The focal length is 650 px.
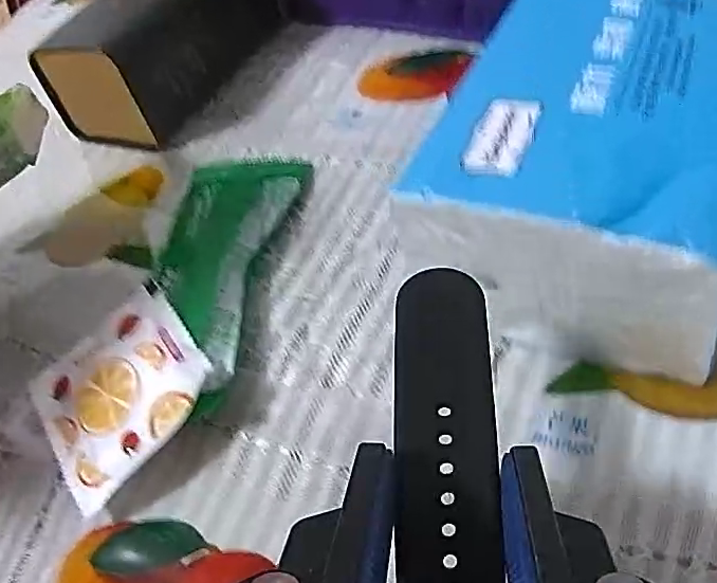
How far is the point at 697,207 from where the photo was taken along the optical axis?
0.452 ft

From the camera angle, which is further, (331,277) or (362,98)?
(362,98)

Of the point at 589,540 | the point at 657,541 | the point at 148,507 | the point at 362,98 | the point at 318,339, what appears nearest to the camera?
the point at 589,540

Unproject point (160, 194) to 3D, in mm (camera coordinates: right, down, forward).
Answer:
(-90, -43, 284)

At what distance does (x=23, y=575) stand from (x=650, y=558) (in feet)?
0.628

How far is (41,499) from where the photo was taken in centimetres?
19.8

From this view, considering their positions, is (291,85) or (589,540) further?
(291,85)

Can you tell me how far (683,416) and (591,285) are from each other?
0.160 feet

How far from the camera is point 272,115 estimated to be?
0.299 m

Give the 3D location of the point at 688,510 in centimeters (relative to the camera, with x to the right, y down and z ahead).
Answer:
(8.4, 5.7, 14.6)

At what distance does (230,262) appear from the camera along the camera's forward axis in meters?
0.228

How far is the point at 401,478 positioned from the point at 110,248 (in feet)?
0.651

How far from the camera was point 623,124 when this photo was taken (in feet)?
0.510

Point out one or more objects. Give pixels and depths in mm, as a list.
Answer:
- black watch strap [447, 511]: 110 mm

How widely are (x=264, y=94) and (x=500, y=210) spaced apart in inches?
7.72

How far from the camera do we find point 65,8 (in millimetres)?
492

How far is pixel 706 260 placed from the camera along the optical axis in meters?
0.131

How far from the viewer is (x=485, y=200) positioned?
154 mm
